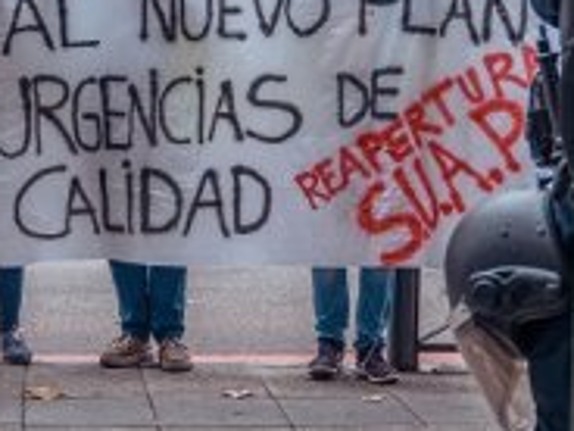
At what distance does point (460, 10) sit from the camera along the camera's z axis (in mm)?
8700

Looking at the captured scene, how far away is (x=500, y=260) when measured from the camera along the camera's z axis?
443cm

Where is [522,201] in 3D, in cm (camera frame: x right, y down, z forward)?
(54, -3, 455)

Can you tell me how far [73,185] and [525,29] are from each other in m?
2.10

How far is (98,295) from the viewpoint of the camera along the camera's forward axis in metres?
11.0

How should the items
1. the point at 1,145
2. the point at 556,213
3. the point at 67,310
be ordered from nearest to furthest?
the point at 556,213
the point at 1,145
the point at 67,310

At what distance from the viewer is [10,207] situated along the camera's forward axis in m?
8.54

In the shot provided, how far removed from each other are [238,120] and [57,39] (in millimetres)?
884

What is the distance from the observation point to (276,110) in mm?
8738

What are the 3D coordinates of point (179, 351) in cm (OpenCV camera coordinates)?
(-48, 60, 867)

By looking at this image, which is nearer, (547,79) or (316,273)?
(547,79)

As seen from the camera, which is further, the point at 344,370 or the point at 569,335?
the point at 344,370

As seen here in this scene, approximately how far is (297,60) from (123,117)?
82cm

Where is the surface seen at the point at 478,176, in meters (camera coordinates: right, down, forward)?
(0.84, -0.17, 8.73)

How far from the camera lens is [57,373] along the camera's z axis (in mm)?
8552

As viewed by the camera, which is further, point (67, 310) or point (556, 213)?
point (67, 310)

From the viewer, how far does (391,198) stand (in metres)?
8.68

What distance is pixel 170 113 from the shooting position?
8.69 m

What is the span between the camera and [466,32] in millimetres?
8690

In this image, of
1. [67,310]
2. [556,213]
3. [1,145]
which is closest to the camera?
[556,213]

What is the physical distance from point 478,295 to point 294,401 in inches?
149

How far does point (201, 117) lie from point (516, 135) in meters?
1.39

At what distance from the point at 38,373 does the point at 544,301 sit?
4578 mm
